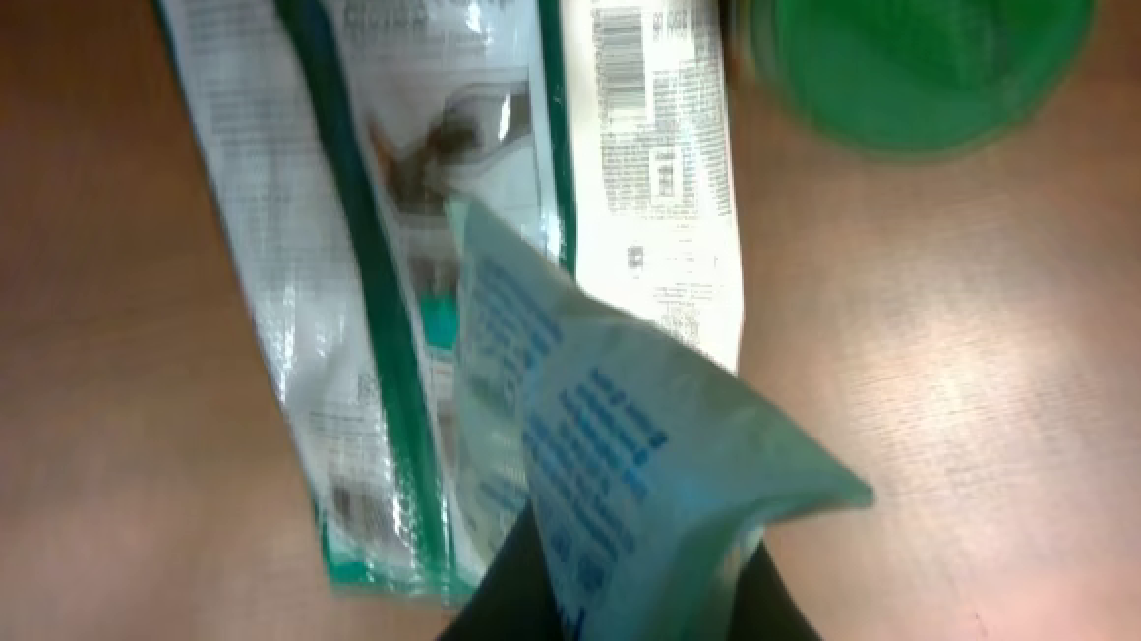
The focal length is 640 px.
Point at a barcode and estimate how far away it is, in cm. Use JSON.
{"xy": [618, 20], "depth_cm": 16.3}
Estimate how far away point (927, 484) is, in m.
0.274
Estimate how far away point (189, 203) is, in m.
0.229
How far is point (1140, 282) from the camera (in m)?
0.241
